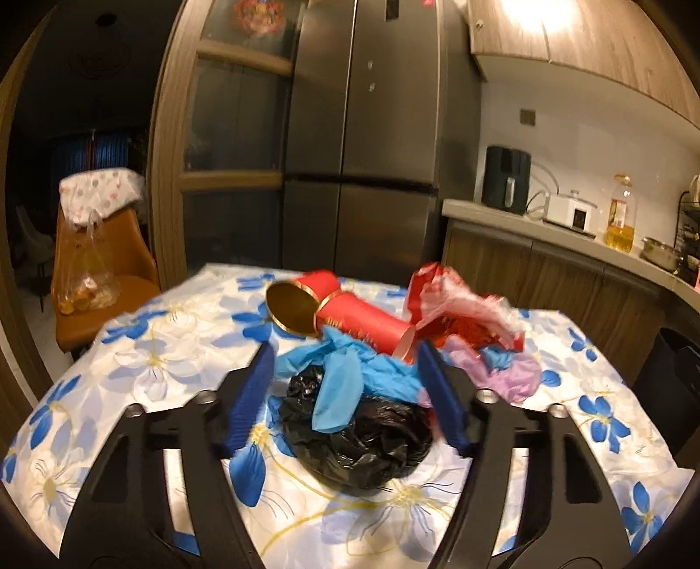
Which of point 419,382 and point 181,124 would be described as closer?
point 419,382

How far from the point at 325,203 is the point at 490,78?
3.744ft

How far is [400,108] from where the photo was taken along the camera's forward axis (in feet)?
2.429

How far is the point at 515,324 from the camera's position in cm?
25.2

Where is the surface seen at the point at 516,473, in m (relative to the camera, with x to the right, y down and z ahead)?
(0.131, 0.150, 0.132)

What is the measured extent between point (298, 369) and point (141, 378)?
15.4cm

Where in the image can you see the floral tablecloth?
(145, 350)

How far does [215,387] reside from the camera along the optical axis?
196 mm

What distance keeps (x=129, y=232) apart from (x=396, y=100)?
1113 mm

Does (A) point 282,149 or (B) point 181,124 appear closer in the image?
(B) point 181,124

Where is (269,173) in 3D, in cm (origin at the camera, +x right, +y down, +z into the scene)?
(-36.5, -49.4, 114.8)

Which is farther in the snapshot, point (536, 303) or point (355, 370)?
point (536, 303)

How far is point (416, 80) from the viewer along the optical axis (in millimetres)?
674

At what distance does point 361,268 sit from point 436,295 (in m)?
0.764

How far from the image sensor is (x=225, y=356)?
0.238 metres

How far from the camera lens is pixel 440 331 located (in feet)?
0.854

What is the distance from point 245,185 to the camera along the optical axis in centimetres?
106.5

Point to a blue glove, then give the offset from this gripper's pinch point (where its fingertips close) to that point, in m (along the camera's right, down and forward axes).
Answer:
[346, 381], offset (0.000, 0.026, 0.020)

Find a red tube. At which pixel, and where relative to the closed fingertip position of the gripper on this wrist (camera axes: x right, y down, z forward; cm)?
[350,315], offset (0.4, 0.0, 12.2)

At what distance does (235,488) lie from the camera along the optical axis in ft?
0.380
